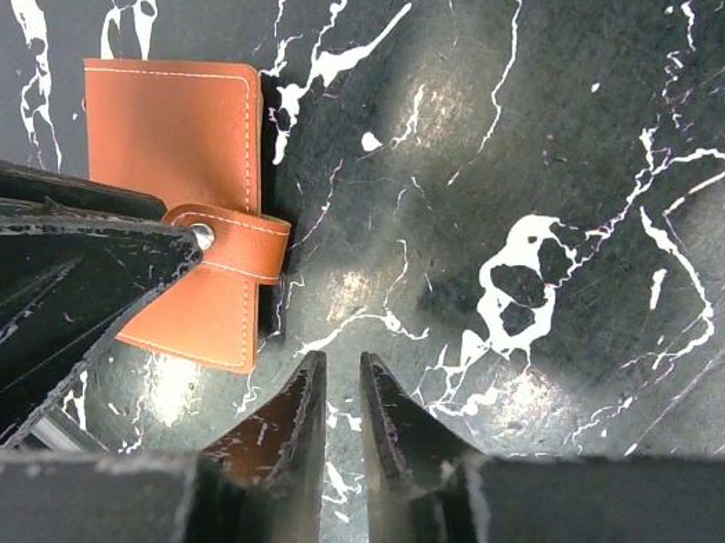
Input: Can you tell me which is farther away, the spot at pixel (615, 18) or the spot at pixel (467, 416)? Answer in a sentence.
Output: The spot at pixel (467, 416) lies farther out.
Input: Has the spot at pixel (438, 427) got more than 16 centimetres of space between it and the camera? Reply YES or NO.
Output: NO
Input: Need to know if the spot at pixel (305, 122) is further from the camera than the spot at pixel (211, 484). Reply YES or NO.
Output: YES
